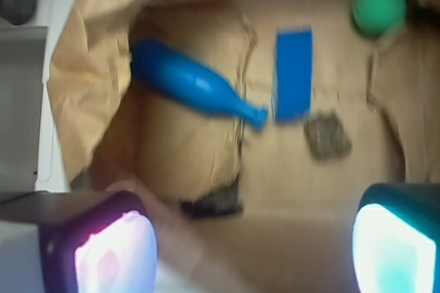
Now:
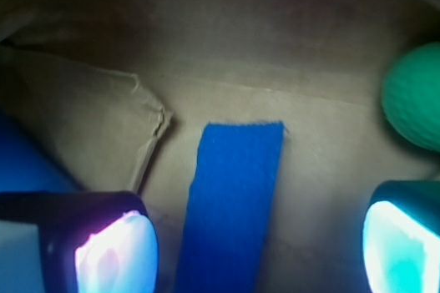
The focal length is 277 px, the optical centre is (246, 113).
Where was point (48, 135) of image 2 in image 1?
[187, 53]
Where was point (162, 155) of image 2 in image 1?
[251, 54]
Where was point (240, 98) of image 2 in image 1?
[284, 22]
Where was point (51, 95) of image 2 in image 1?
[183, 33]
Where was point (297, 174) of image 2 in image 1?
[318, 54]
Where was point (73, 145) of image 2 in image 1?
[203, 56]
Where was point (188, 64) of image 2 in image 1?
[254, 8]
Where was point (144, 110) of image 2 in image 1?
[240, 33]
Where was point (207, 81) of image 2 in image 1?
[266, 15]
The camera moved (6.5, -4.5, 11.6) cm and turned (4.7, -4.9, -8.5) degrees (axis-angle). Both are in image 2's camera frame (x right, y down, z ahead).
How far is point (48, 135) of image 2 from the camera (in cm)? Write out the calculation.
Match in image 1: (187, 53)
Lens distortion: too large to triangulate
Depth: about 11.6 cm
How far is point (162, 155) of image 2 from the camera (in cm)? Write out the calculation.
Match in image 1: (251, 54)
Lens distortion: small
Corrected for the turn = (251, 54) rotated by (-4.7, 4.9, 8.5) degrees = (281, 80)
Shift in x = 281 - 162 = 119 px
Pixels from centre = 281 - 246 = 35 px
Depth = (focal length * move right - pixels from centre * move ahead) / shift = (277 * 6.5 - 35 * 11.6) / 119 = (1800.5 - 406) / 119 = 1394.5 / 119 = 11.7 cm
